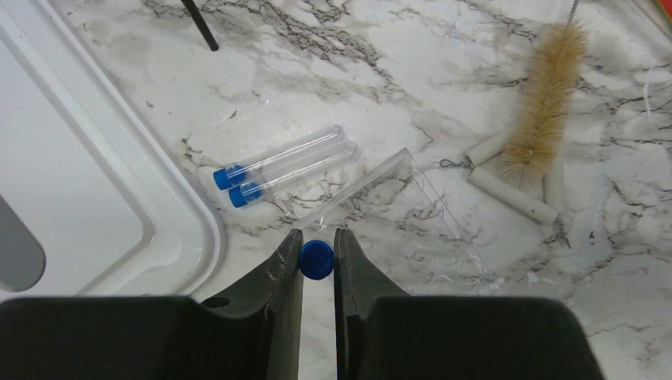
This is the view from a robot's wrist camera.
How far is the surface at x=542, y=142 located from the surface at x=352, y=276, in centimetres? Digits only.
15.9
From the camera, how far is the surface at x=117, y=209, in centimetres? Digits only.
20.5
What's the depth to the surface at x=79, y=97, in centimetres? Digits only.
20.8
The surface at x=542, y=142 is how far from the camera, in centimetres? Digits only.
19.2
